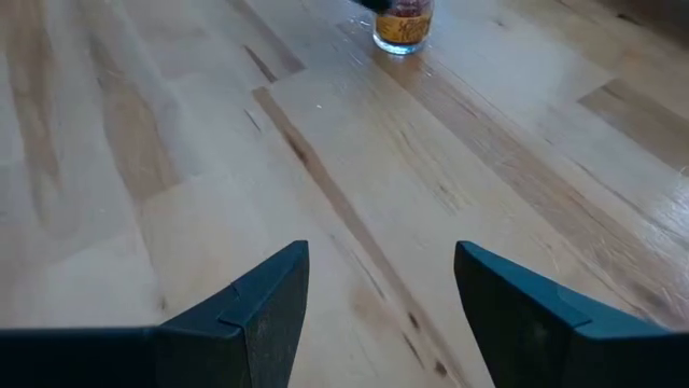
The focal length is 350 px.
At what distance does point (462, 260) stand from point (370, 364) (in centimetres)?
7.2

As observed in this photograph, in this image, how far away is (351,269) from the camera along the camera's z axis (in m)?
0.166

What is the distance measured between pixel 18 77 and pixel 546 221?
351 mm

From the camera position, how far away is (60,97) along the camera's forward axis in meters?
0.230

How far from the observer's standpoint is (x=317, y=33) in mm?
267

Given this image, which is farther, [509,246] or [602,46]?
[602,46]

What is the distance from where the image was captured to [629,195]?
188mm

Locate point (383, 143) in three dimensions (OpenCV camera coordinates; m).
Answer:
(0.019, -0.031, 0.208)

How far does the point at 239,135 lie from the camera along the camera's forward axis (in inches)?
8.32

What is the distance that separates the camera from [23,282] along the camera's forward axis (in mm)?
162

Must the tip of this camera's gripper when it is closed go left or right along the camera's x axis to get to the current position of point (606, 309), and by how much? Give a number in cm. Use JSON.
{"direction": "right", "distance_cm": 3.7}

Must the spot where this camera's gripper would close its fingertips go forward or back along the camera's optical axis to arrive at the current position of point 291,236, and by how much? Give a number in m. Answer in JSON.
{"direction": "forward", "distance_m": 0.066}

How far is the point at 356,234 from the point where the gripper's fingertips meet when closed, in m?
0.067

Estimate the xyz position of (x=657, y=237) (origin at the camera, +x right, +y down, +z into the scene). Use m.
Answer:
(0.154, 0.021, 0.175)

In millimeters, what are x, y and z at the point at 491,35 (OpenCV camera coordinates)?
(108, -123, 267)

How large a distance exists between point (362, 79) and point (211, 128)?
0.104 meters

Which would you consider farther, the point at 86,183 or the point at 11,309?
the point at 86,183

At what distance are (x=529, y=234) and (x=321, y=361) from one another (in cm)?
11.8

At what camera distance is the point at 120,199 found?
7.36 inches

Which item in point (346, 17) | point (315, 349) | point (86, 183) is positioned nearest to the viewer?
point (315, 349)

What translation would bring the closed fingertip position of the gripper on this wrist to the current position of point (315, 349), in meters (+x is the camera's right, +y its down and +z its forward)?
(-0.025, 0.046, 0.038)

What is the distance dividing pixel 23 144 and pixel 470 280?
0.858ft

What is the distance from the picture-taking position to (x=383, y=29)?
24.5 centimetres

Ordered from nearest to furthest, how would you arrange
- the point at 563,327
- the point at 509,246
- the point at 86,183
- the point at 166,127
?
1. the point at 563,327
2. the point at 509,246
3. the point at 86,183
4. the point at 166,127

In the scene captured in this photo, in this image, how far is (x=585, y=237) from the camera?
0.574 ft

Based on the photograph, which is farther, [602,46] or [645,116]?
[602,46]
